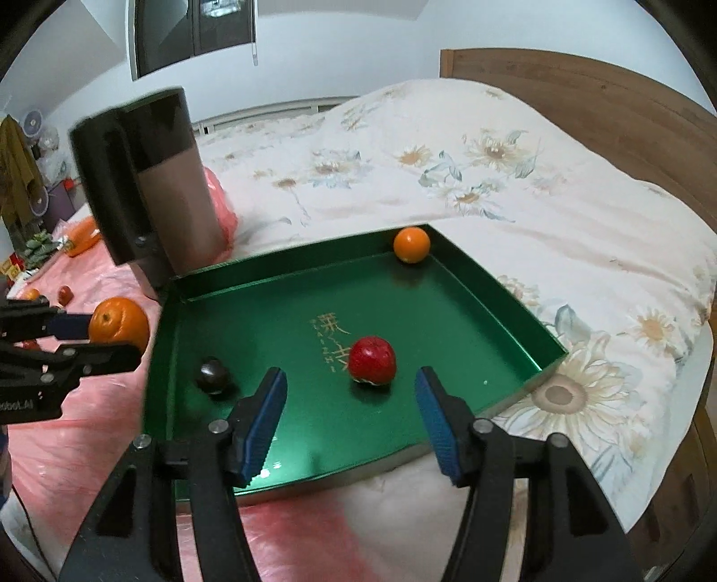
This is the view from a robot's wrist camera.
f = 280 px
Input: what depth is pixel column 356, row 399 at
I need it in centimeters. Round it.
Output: 18
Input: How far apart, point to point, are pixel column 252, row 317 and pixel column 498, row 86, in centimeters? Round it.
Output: 141
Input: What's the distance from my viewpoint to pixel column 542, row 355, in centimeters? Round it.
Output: 18
